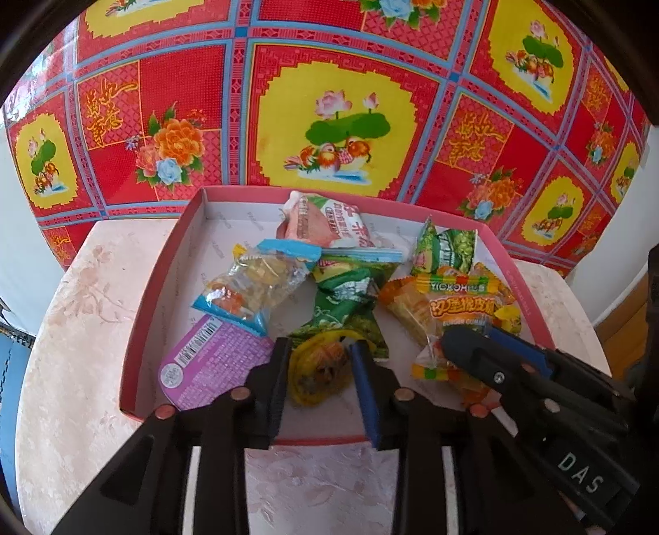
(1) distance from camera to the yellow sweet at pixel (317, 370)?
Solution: Approximately 0.111 m
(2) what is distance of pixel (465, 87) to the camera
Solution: Approximately 0.122 m
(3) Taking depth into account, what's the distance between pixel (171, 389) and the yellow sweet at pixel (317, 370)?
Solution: Approximately 0.071 m
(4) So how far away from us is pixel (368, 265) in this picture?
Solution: Approximately 0.140 m
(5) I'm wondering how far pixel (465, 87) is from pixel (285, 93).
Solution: Approximately 0.134 m
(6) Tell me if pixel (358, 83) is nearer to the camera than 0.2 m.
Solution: Yes
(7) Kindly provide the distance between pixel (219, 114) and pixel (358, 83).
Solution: Approximately 0.097 m
